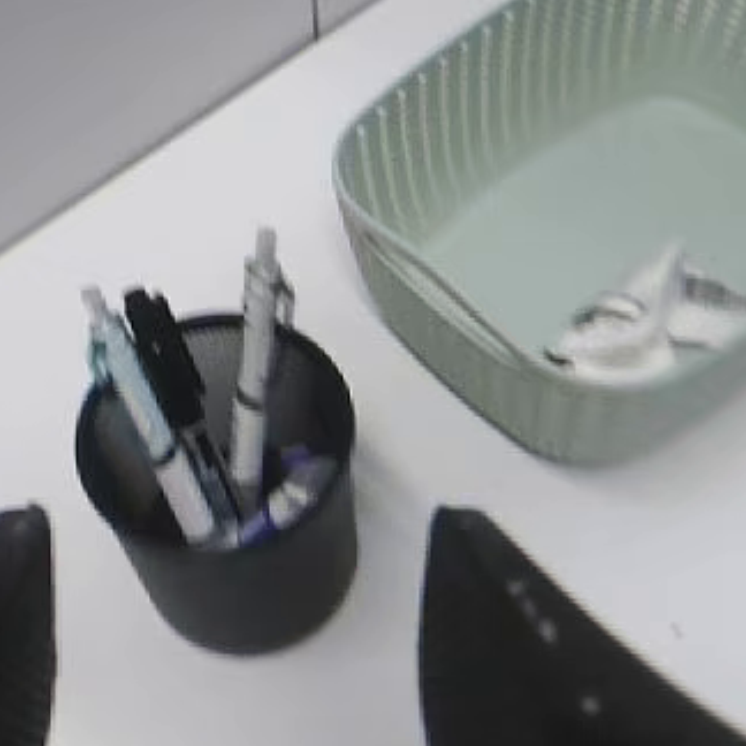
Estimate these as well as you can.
Is the basket at (680, 86) found on the right side of the jaws from the camera's view? (yes/no) Answer: yes
What is the depth gap between the gripper fingertips and the basket at (680, 86), along the approach direction only? Report lengths in centimeters. Answer: 38.7 cm
